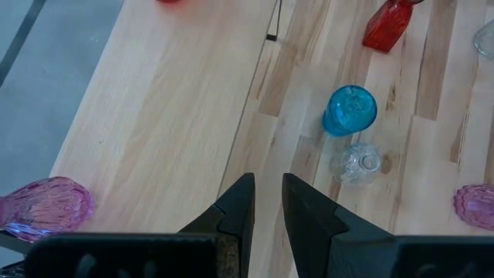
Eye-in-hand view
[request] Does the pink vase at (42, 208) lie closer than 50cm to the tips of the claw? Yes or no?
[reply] Yes
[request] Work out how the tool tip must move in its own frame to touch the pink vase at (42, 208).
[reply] Left by 19.7cm, down by 7.8cm, forward by 9.3cm
